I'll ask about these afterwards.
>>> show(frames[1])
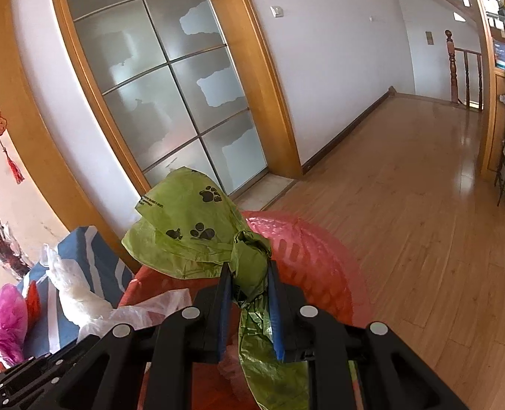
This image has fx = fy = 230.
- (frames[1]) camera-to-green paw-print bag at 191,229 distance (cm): 13.8
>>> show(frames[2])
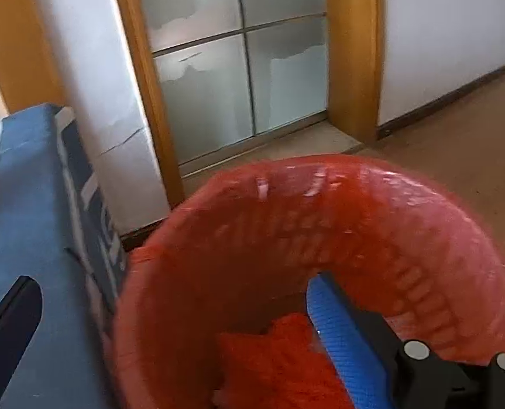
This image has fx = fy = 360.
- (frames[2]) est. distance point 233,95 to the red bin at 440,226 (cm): 130.0
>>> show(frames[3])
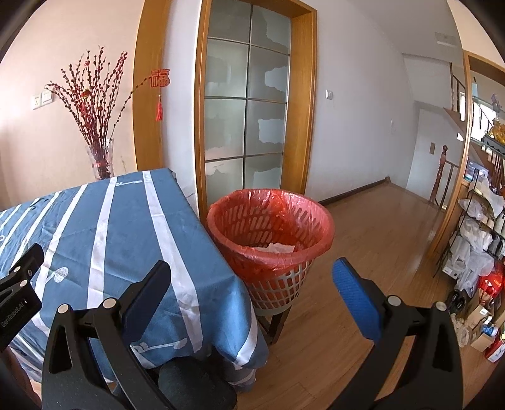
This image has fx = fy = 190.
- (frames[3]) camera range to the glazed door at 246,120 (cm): 152.9
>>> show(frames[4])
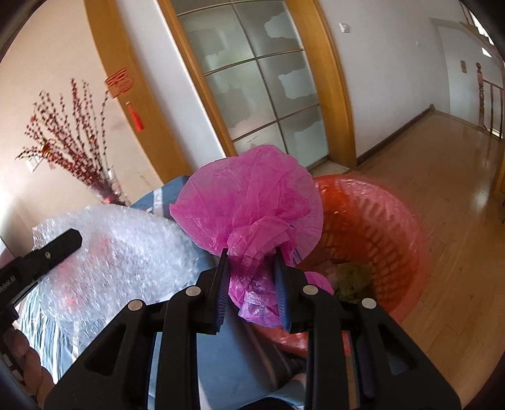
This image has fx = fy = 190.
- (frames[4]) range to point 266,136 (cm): 139.5
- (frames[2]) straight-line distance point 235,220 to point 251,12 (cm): 124.6
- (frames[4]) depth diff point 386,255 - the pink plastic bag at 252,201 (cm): 15.3
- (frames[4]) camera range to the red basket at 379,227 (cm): 29.2
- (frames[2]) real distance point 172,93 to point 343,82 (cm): 79.4
